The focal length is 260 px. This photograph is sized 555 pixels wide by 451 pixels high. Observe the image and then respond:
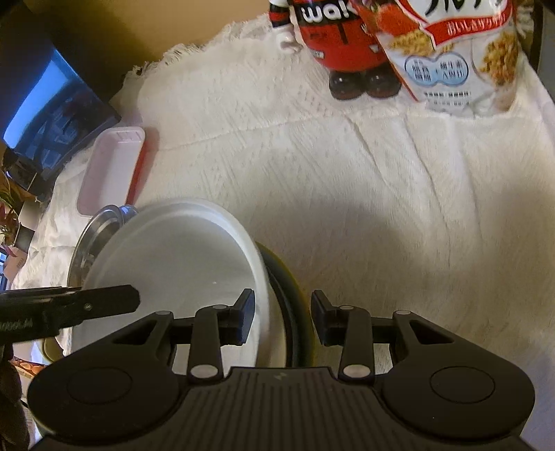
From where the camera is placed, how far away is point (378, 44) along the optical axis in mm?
185

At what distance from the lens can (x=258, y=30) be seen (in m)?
0.292

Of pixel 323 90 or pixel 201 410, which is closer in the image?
pixel 201 410

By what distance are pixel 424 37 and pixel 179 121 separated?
36.8cm

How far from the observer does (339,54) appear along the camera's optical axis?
0.675ft

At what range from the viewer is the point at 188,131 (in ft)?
1.210

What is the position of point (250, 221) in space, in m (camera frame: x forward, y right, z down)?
(0.258, -0.032, -0.011)

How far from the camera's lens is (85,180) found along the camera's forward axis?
361 mm

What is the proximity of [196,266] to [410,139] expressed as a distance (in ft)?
0.714

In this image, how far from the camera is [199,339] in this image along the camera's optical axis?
69 millimetres

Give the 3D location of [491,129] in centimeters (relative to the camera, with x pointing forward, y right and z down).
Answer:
(17.7, 20.5, -10.1)

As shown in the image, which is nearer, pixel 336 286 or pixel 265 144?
pixel 336 286

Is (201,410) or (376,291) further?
(376,291)

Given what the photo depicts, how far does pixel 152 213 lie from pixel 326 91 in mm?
267

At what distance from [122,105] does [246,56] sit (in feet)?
0.914

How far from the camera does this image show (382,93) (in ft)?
0.812

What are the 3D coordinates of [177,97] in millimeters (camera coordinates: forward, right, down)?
(363, -174, -225)

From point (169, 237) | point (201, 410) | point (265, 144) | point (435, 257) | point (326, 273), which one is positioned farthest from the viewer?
point (265, 144)

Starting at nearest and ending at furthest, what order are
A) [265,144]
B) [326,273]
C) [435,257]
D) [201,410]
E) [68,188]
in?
[201,410] → [435,257] → [326,273] → [265,144] → [68,188]

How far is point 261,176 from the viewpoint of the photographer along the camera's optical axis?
275mm

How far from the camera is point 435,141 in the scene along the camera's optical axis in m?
0.203

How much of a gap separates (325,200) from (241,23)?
1.019 feet

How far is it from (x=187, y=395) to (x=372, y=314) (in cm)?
15.9
